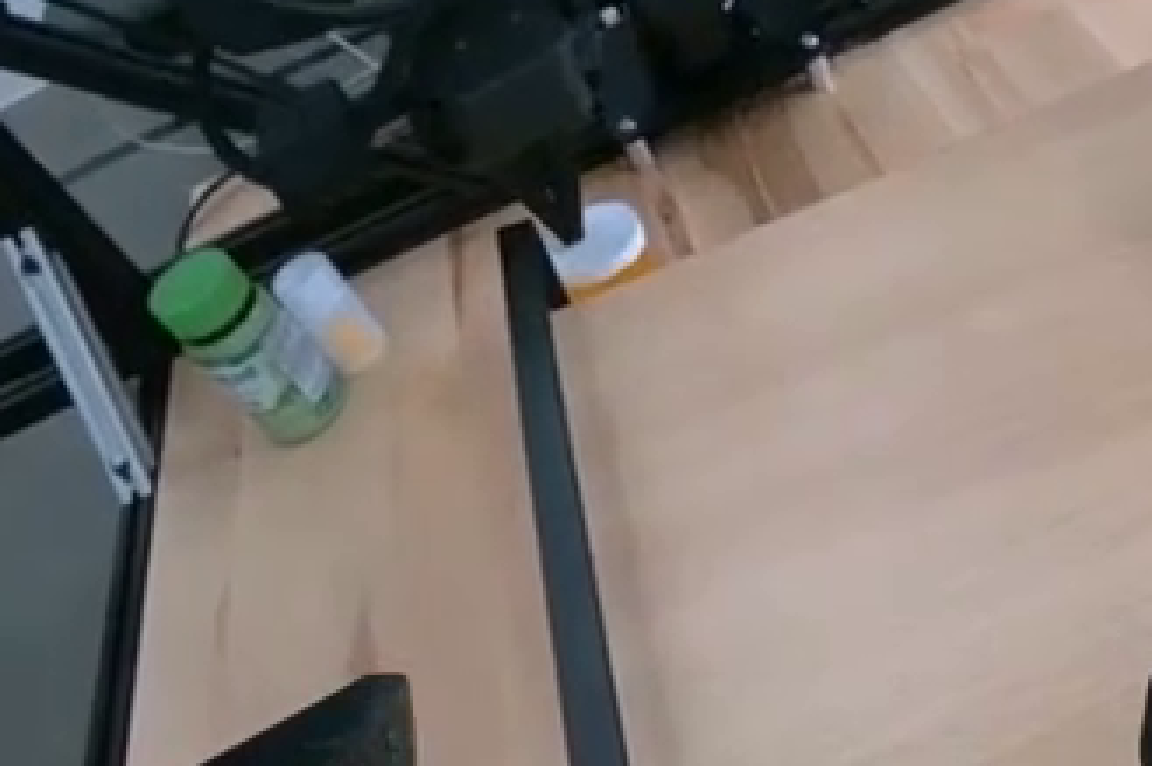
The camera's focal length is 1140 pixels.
Input: Quick question, how long is the bottle located at x=257, y=351?
Output: Best guess, 0.103 m.
Input: Planning a pinch grasp on the bottle located at x=257, y=351: how wide is it?
Output: roughly 0.048 m
